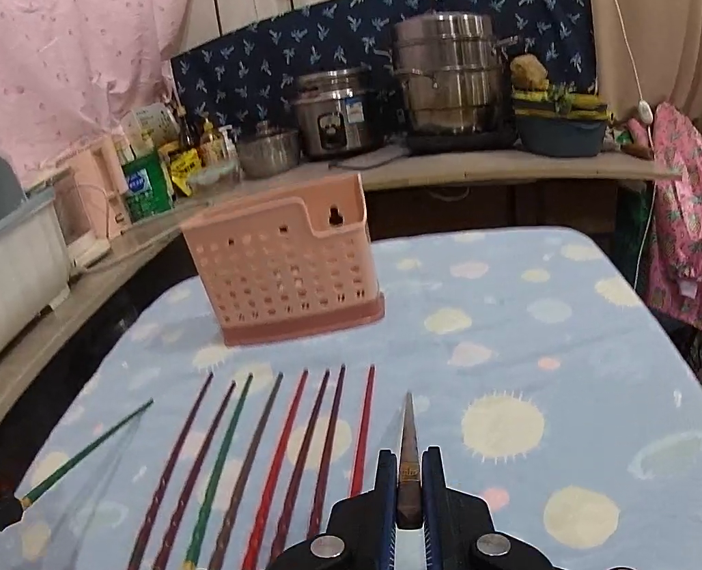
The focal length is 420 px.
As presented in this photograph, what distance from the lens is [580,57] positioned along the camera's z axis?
3.323ft

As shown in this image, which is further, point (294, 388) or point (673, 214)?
point (673, 214)

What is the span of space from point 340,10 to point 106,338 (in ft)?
3.793

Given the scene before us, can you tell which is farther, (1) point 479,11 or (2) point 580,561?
(1) point 479,11

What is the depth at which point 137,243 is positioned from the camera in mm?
780

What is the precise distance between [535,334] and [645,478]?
17.6 cm

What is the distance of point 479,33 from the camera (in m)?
0.866

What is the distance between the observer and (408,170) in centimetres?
89.7

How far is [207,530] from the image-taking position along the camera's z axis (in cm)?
25.0

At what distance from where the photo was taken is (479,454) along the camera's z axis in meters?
0.259

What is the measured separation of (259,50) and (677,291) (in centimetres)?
145.4

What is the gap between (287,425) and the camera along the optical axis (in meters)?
0.325

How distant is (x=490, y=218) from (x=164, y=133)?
1.124 meters

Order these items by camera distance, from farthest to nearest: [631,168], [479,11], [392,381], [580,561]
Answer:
[479,11], [631,168], [392,381], [580,561]

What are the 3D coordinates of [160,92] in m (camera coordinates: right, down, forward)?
(-0.714, -0.733, 1.343)

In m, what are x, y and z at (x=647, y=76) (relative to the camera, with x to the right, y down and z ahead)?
(0.838, -0.686, 0.932)

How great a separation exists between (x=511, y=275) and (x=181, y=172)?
1092mm

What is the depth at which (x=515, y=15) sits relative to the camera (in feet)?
3.557

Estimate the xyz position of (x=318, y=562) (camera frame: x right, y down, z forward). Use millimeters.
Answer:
(-7, 45, 59)

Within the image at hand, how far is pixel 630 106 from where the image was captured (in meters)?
1.004

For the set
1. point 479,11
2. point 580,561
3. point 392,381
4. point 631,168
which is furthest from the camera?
point 479,11

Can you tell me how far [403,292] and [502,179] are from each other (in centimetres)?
55.4

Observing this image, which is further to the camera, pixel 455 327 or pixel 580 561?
pixel 455 327
